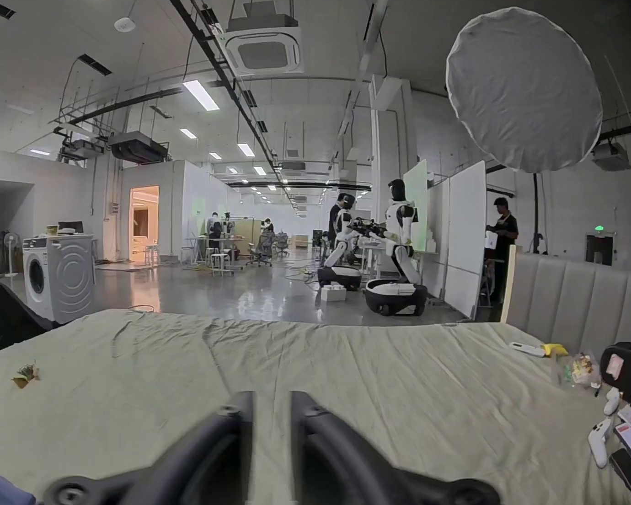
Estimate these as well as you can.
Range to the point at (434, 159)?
6.67 m.
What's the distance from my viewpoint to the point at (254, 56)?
2.81 m.
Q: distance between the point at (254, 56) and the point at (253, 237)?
4.70 m.
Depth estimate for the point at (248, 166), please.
7.66 m.
